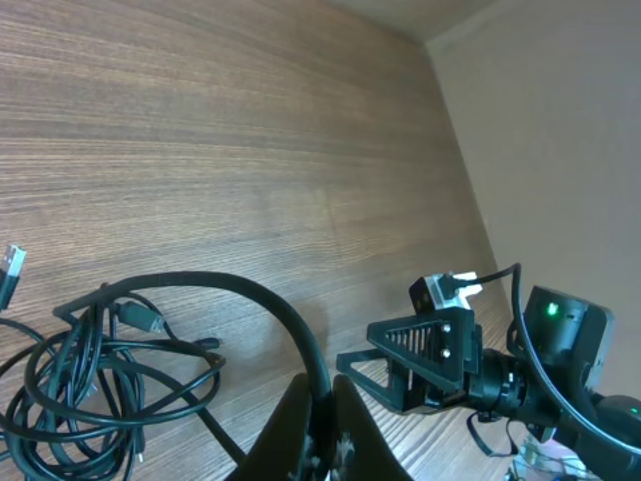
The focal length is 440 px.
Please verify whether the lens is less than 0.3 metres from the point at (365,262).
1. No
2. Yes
1
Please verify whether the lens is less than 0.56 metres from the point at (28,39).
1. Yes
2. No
1
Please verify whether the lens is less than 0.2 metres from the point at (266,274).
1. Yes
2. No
2
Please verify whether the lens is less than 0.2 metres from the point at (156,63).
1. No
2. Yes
1
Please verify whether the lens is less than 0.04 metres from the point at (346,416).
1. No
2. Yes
1
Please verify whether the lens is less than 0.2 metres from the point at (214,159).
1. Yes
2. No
2
